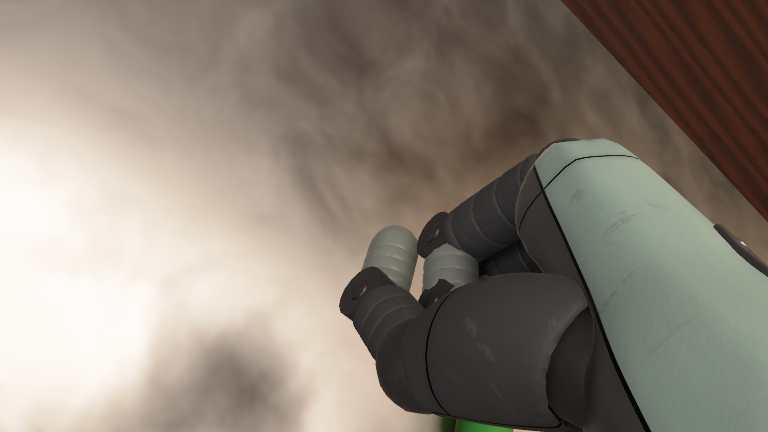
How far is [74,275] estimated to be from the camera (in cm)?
21.0

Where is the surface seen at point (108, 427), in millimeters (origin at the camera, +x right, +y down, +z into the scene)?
(-99, 76, 200)

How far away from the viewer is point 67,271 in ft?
0.69

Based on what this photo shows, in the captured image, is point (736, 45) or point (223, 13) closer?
point (223, 13)

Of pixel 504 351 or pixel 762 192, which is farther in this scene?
pixel 762 192

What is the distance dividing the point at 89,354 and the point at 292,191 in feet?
0.37

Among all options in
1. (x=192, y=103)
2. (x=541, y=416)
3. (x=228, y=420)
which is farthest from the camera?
(x=192, y=103)

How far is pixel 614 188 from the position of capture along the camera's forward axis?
11.0 cm

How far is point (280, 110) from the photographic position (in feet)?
0.94

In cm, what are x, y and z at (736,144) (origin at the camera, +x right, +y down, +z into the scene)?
(103.9, -21.1, 164.6)

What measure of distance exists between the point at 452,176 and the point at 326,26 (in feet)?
0.38

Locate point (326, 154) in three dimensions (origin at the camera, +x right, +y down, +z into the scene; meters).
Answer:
(-0.030, -0.032, 0.292)

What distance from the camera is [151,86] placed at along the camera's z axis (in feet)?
0.82

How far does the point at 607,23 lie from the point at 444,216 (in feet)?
5.12

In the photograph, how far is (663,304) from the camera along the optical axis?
81 mm

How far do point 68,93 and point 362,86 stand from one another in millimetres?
151

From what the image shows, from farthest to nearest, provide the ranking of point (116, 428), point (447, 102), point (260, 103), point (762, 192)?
point (762, 192)
point (447, 102)
point (260, 103)
point (116, 428)

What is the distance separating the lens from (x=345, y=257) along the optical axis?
0.28 meters

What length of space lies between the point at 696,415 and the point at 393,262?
105 millimetres

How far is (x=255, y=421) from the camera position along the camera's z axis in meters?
0.23

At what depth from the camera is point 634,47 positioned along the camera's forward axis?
60.63 inches

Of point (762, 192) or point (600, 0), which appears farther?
point (762, 192)

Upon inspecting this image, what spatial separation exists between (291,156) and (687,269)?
0.716ft
